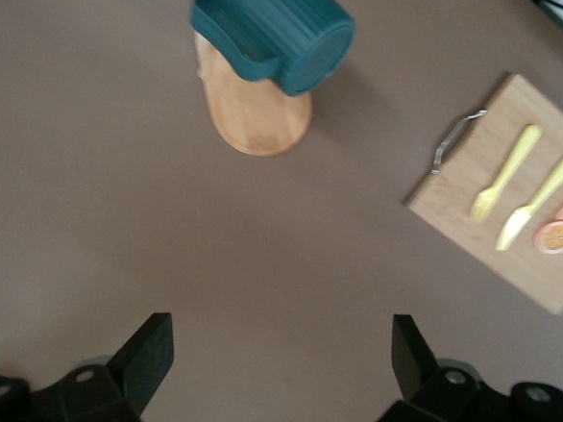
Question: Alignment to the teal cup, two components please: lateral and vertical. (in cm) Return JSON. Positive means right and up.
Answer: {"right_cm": -1.7, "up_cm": 18.0}

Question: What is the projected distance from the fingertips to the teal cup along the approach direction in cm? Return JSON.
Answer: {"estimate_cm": 11.3}

